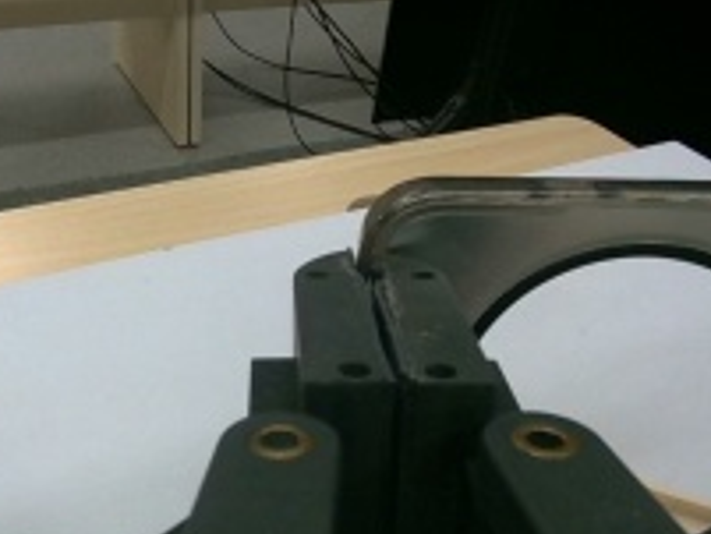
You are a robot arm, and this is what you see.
Question: Checking: how far is pixel <245, 199> from pixel <65, 61>? (in centimeters) No need to be exact. Number only.
Answer: 192

Question: How much distance lies between pixel <33, 37> and pixel <150, 252>, point to point? (in centimeters) No need to be exact. Number only.
Answer: 218

Question: what's the real distance pixel <327, 104> to pixel <93, 107>
(in centimeters) No need to be exact. Number only.
Answer: 61

Question: Compute the depth of pixel <33, 37> in camera coordinates. (in centimeters) No need to be exact. Number only.
Answer: 228

